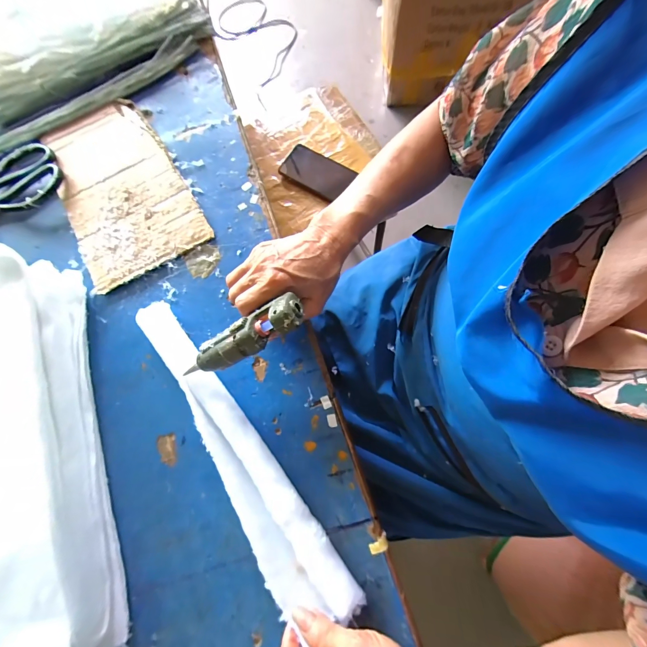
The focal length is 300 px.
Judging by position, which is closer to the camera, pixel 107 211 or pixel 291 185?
pixel 107 211

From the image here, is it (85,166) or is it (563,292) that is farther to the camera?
(85,166)

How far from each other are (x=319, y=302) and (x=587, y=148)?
0.207 metres

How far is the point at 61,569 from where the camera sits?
8.91 inches

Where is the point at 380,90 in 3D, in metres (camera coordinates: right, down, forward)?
(0.239, -0.981, 1.269)

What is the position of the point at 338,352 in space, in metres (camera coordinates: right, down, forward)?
(0.020, 0.038, 0.388)

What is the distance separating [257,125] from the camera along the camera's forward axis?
67.6 centimetres

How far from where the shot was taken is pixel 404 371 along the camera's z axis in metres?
0.338

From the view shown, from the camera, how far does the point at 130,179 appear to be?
0.383 m

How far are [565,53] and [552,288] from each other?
5.13 inches

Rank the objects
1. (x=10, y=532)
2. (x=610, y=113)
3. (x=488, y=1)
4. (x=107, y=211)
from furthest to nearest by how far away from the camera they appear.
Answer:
(x=488, y=1), (x=107, y=211), (x=10, y=532), (x=610, y=113)

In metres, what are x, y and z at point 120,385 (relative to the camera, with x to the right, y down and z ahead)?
(-0.220, 0.067, 0.325)

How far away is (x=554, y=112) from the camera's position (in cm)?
18.0

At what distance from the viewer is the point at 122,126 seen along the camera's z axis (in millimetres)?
408

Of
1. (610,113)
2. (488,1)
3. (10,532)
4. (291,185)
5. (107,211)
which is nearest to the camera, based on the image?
(610,113)

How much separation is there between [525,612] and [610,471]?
2.484 ft

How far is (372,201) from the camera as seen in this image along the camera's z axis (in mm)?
295

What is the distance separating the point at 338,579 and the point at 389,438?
0.155 m

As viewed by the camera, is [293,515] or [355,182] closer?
[293,515]

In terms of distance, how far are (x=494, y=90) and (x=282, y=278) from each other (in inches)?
8.85

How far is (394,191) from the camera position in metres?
0.305

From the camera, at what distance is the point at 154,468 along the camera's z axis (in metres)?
0.302

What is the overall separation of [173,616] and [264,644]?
0.282 ft
